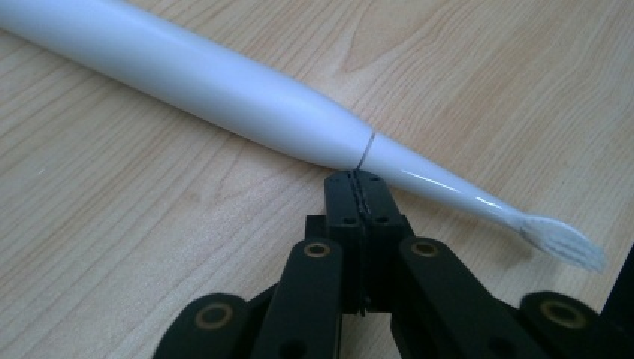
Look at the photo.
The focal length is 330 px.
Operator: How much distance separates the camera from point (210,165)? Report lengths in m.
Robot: Approximately 0.114 meters.
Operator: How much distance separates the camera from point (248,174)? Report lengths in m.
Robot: Approximately 0.115 meters.
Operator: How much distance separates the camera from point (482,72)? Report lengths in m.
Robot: Approximately 0.139 meters.
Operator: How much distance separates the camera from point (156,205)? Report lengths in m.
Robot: Approximately 0.109 meters.
